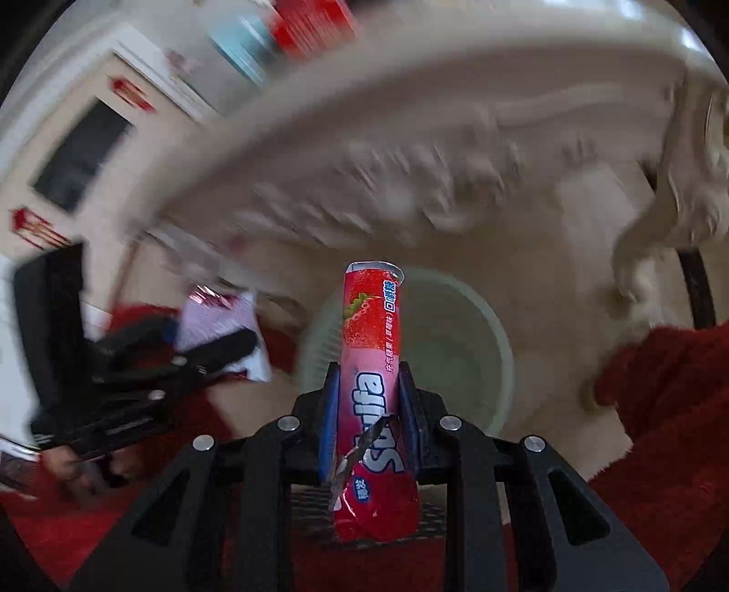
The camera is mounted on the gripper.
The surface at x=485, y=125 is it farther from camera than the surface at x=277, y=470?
yes
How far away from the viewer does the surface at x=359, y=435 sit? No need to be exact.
Roughly 10 centimeters.
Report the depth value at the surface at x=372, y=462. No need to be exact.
Roughly 9 centimeters from the viewpoint.
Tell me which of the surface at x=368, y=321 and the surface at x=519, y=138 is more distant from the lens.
My answer is the surface at x=519, y=138.
